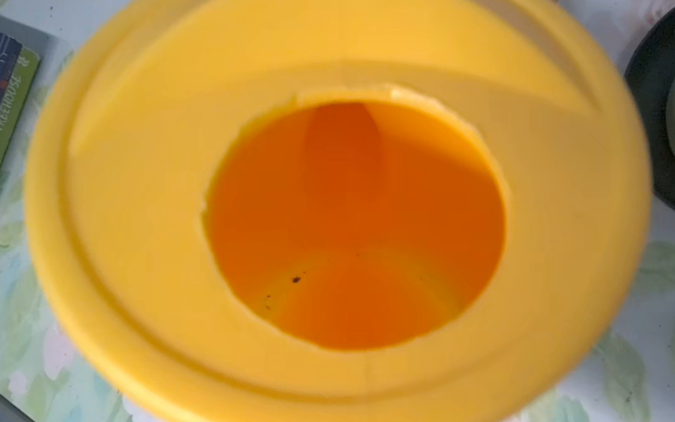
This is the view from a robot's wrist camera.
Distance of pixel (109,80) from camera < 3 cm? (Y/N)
N

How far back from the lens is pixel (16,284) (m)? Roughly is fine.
0.37 m from the camera.

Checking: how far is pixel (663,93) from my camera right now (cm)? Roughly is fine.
That's 23 cm.

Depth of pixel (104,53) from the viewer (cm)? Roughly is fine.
Roughly 7 cm from the viewpoint.

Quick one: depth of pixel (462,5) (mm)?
Somewhere near 68 mm.

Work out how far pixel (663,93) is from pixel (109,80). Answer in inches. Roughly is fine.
Roughly 11 in in a straight line.

